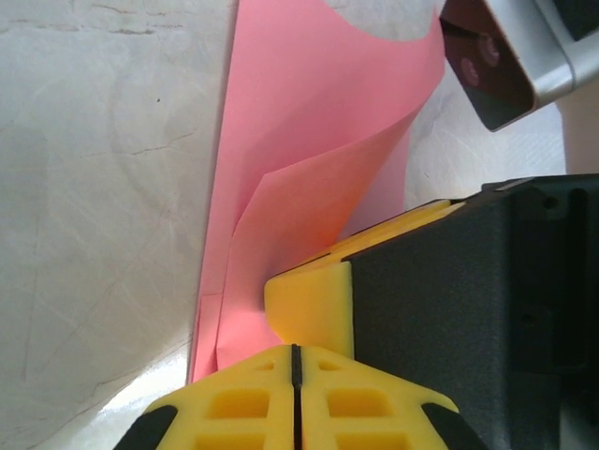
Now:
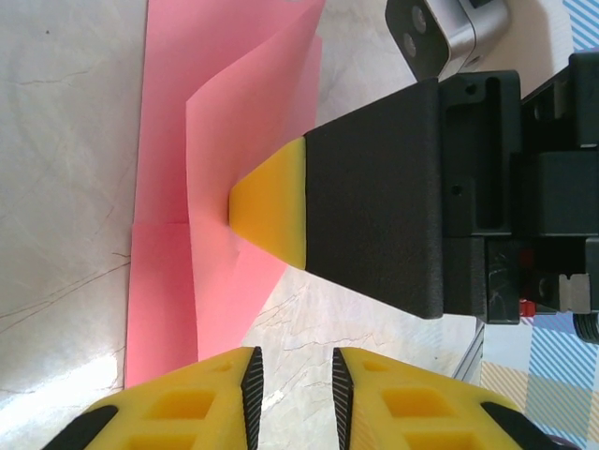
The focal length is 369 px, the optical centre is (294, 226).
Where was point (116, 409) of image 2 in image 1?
on the gripper
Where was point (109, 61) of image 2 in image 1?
[212, 120]
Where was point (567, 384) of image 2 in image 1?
out of view
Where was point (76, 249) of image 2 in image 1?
[175, 312]
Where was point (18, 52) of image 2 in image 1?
[132, 123]
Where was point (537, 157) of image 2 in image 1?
moved
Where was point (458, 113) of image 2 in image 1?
moved
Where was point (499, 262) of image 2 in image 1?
moved
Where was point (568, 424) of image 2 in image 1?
out of view
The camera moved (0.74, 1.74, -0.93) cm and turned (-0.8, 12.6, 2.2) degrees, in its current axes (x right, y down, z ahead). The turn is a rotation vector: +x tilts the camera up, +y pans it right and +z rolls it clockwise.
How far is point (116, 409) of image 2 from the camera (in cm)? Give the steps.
Same point in image 1: it moves with the camera, so can't triangulate
Depth ≈ 6.2 cm
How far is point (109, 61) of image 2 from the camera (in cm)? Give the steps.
Same point in image 1: (212, 120)
Lens distortion: small
Without the rotation = (212, 120) rotated by (0.8, -12.6, -2.2) degrees = (116, 111)
Shift in y = 111 - 61 = 50 px
Pixels from centre = 111 - 226 = -115 px
Depth = (focal length * move down - pixels from centre * move ahead) / shift = (369 * 1.74 - (-115) * (-0.93)) / 50 = (642.06 - 106.95) / 50 = 535.11 / 50 = 10.7 cm
